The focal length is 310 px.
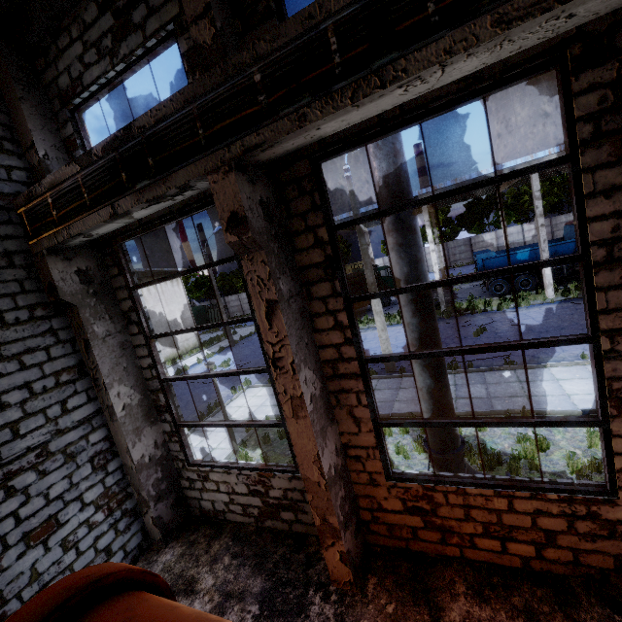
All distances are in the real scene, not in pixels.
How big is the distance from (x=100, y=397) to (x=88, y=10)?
685cm

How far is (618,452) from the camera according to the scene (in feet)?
12.2

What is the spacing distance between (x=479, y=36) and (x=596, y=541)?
5.95 metres

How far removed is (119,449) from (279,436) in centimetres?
519

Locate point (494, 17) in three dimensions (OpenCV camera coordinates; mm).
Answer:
(1477, -2371, 2508)

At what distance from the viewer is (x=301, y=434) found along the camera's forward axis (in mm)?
4508

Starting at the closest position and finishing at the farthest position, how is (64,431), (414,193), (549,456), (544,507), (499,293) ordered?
1. (544,507)
2. (64,431)
3. (549,456)
4. (414,193)
5. (499,293)

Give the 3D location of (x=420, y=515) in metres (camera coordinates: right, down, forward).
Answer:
(1.75, 3.27, 4.98)

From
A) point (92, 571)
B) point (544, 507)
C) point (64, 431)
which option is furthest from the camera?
point (64, 431)

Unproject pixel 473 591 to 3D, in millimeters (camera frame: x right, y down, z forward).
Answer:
(2317, 3990, 4426)

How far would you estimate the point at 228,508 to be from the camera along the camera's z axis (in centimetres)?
679

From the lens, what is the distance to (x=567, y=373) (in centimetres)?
1020

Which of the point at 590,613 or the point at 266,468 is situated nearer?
the point at 590,613

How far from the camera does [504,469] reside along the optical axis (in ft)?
22.9

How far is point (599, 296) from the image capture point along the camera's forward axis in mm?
3449

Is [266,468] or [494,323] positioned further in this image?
[494,323]

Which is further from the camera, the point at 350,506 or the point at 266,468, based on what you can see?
the point at 266,468

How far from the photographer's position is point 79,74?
5.57m

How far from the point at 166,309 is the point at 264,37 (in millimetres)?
29079

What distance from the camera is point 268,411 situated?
13023 millimetres

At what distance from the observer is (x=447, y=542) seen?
4898 millimetres

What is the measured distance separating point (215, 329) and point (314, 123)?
134 ft

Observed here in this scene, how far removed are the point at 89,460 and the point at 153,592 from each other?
3.08 metres
